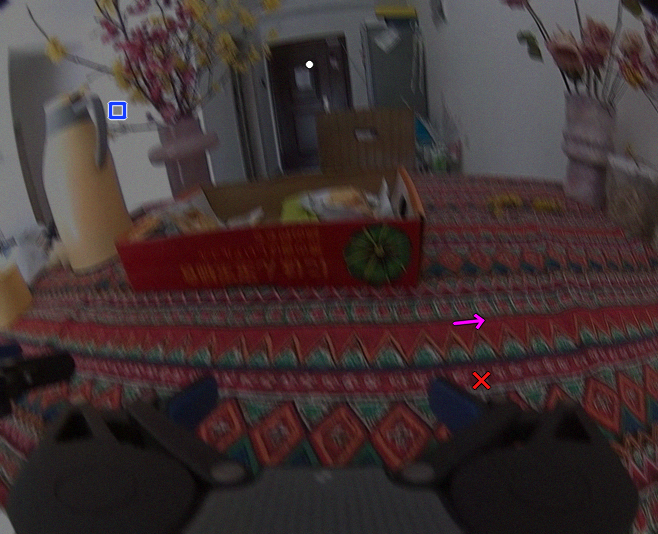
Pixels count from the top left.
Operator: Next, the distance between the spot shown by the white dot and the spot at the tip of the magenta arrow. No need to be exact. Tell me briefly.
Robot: It comes to 492 centimetres.
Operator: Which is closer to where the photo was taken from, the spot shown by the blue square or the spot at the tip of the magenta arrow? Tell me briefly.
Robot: The spot at the tip of the magenta arrow, by the look of it.
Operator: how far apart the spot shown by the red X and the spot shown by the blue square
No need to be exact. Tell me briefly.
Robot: It's about 349 centimetres.
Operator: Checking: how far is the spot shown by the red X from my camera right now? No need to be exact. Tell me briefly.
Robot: 18 centimetres.
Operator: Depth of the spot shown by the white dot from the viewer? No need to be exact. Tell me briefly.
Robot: Approximately 408 centimetres.
